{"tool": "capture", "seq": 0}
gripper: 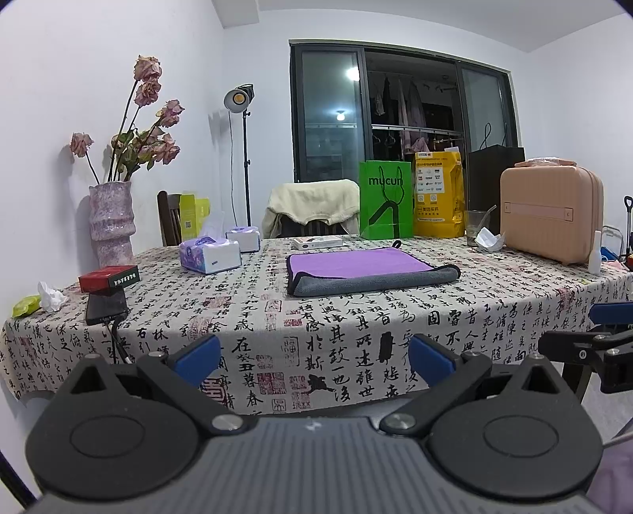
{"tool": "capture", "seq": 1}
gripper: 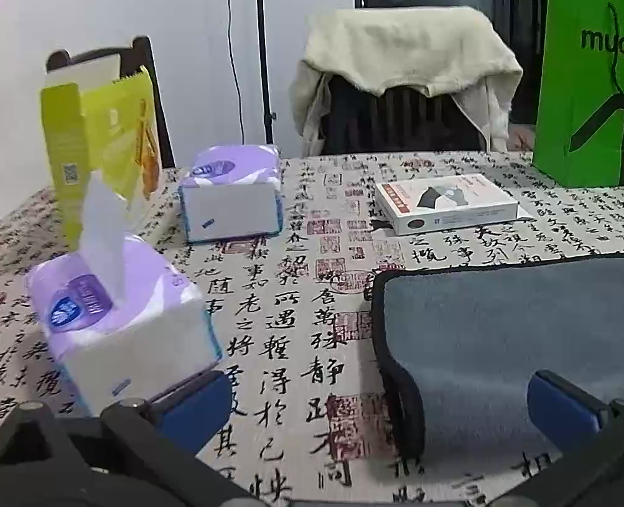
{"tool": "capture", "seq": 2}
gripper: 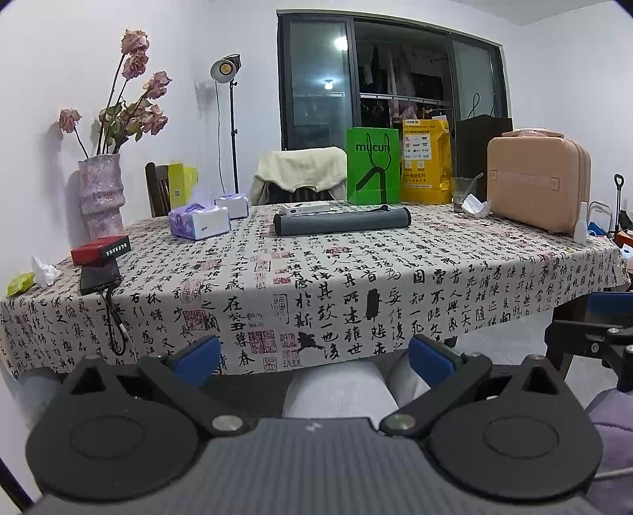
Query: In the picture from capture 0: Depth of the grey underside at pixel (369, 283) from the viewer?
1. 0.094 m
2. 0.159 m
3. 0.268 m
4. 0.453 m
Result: 4
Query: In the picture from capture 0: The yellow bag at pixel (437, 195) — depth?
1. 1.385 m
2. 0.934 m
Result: 2
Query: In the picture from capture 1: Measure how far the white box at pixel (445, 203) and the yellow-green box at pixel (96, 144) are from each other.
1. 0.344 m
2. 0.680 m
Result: 1
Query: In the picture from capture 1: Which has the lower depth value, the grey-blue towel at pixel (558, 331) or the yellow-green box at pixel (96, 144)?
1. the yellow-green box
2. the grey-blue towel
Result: 2
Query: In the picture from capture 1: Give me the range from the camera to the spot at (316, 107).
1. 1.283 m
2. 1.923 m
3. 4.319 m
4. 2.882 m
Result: 1
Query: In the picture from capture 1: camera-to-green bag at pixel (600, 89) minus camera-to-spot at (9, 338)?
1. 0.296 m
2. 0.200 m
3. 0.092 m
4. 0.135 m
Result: 4
